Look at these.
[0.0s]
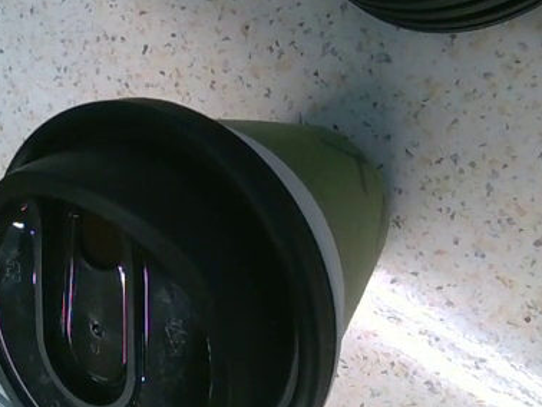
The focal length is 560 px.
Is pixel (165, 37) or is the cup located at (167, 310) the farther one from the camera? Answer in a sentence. In this photo, of pixel (165, 37) and the cup located at (167, 310), the more distant one is pixel (165, 37).
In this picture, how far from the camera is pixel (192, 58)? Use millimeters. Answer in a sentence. The picture puts pixel (192, 58) at a depth of 228 mm.
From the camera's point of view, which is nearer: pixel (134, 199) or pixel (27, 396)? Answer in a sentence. Of pixel (27, 396) and pixel (134, 199), the one nearer the lens is pixel (134, 199).
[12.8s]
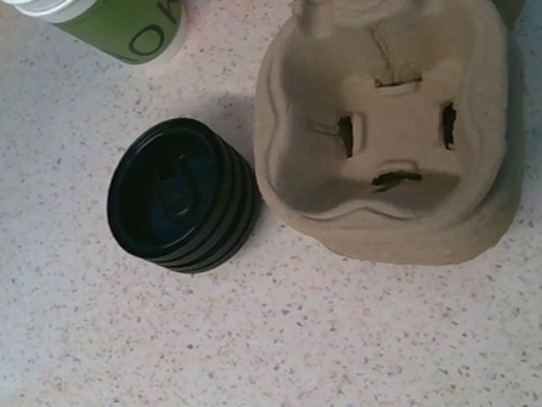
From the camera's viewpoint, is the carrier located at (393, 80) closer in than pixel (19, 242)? yes
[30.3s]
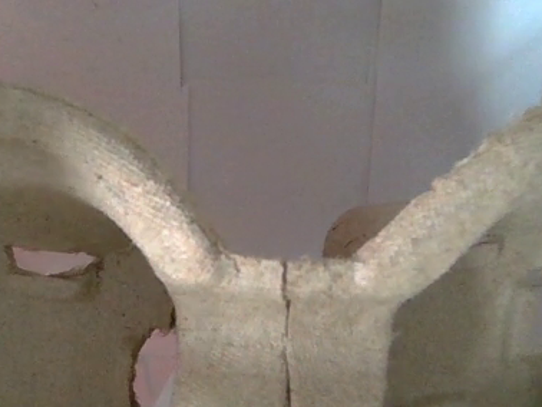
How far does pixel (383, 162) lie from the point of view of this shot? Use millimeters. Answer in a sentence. From the lens, pixel (383, 162) is about 201 mm away.
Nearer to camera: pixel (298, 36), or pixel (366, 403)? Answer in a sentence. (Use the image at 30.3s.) Between pixel (366, 403) and pixel (298, 36), the nearer to the camera turns out to be pixel (366, 403).
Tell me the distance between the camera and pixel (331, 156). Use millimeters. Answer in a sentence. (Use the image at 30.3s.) Pixel (331, 156) lies at roughly 199 mm from the camera.
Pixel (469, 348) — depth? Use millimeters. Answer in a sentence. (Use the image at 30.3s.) Looking through the camera, pixel (469, 348) is about 116 mm away.
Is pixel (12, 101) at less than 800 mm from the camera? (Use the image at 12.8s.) yes
